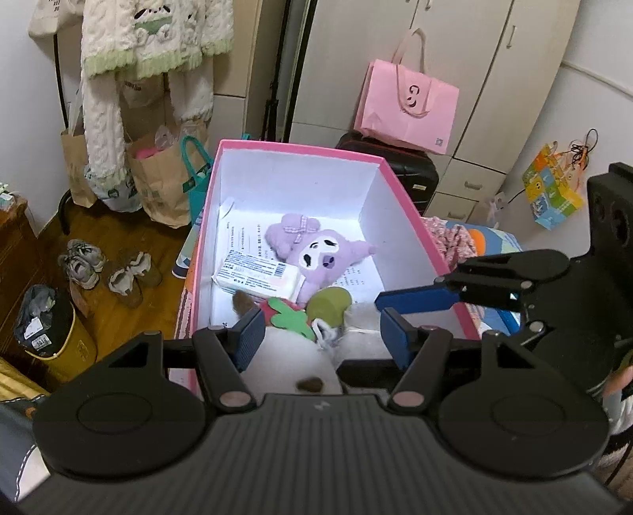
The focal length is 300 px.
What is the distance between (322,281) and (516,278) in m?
0.197

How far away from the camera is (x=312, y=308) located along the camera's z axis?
0.276 m

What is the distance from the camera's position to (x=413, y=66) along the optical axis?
85.0cm

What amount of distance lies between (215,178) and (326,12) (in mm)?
818

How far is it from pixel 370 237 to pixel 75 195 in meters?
1.276

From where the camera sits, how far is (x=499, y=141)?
1.049 metres

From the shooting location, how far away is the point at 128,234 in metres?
1.100

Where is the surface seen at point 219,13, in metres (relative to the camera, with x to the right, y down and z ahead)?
(-0.312, -0.717, 0.671)

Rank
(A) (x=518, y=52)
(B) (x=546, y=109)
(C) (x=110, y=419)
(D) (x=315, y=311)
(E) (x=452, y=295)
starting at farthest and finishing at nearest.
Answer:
(B) (x=546, y=109), (A) (x=518, y=52), (D) (x=315, y=311), (E) (x=452, y=295), (C) (x=110, y=419)

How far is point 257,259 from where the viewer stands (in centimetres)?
30.1

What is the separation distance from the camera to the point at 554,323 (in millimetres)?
107

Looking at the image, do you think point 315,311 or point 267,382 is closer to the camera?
point 267,382

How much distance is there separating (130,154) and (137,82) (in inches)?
12.55

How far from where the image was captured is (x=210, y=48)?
739mm

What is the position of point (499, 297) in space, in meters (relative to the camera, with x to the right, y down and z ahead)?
(0.107, 0.032, 0.151)

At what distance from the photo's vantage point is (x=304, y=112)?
0.985 meters

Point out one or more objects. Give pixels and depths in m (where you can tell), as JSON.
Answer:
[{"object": "pink paper bag", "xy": [408, 107], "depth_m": 0.857}, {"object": "pink box", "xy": [301, 149], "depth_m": 0.333}, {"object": "purple plush", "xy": [325, 258], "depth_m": 0.316}, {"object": "black suitcase", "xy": [396, 166]}, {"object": "tissue packet", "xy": [257, 273], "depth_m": 0.290}, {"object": "white plush", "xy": [285, 369], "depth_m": 0.192}]

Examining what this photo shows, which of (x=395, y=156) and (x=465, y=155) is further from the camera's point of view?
(x=465, y=155)
